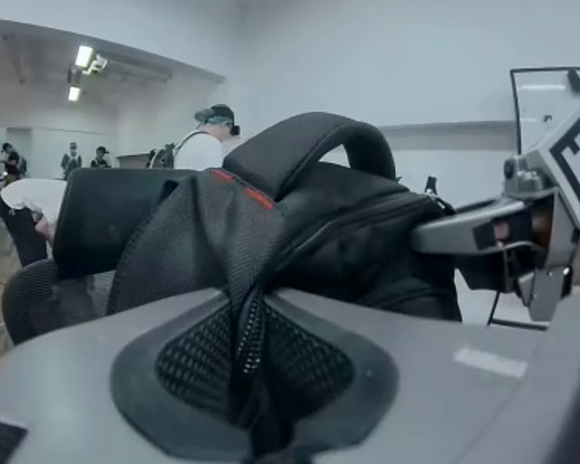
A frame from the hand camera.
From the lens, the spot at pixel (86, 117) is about 3.65 metres away.
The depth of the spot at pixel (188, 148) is 1.09 metres.
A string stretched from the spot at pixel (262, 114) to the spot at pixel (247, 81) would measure 0.46 metres.
